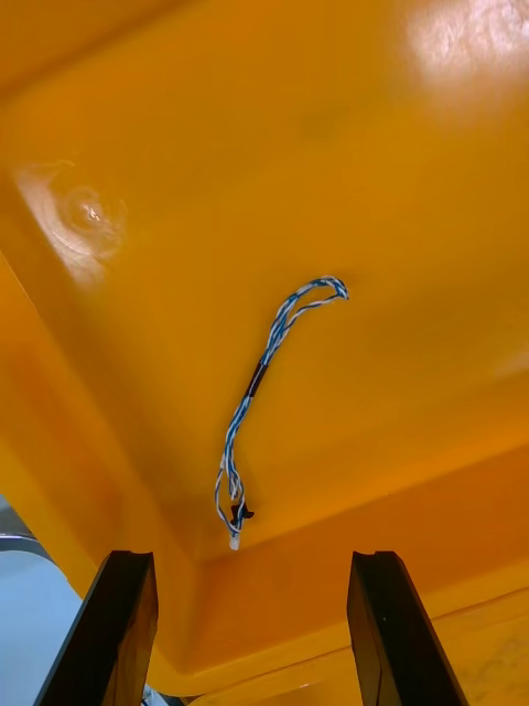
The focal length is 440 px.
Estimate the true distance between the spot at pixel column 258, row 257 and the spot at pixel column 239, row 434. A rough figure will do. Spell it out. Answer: Ten centimetres.
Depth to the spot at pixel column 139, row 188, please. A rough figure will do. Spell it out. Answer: Twenty centimetres.
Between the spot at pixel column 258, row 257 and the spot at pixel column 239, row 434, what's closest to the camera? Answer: The spot at pixel column 258, row 257.
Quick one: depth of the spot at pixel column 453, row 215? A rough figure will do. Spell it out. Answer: Twenty-one centimetres.
